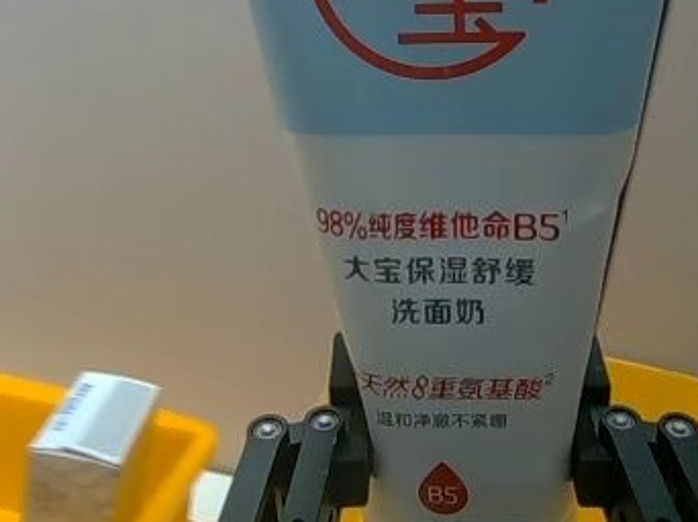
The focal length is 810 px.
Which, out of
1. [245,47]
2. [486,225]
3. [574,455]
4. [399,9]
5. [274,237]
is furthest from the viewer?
[274,237]

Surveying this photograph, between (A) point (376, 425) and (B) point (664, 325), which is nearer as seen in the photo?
(A) point (376, 425)

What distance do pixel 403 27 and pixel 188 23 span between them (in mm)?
334

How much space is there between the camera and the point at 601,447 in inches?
5.77

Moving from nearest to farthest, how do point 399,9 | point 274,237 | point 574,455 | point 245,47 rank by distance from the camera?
point 399,9, point 574,455, point 245,47, point 274,237

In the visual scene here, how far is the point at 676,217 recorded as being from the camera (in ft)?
1.303

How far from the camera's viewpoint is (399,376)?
14.3cm

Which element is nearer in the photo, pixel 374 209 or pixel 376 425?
pixel 374 209

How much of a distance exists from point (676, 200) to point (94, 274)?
321mm

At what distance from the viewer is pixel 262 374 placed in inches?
18.52

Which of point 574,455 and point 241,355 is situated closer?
point 574,455

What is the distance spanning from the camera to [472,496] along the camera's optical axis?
0.506 feet

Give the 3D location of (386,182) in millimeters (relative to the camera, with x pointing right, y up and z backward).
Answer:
(6, 12, -121)

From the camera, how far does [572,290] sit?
131mm

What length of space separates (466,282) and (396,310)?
1.3cm

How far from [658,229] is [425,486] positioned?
291mm

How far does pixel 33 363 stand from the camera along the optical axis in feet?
1.636

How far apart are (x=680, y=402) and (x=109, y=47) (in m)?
0.355

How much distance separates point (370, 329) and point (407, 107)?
0.044 m

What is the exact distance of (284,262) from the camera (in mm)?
445

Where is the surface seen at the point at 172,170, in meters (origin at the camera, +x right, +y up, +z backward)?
(-0.095, 0.050, -0.440)

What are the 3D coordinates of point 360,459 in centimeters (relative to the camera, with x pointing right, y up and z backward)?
(0.2, -3.6, -14.9)

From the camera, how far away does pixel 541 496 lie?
6.01 inches
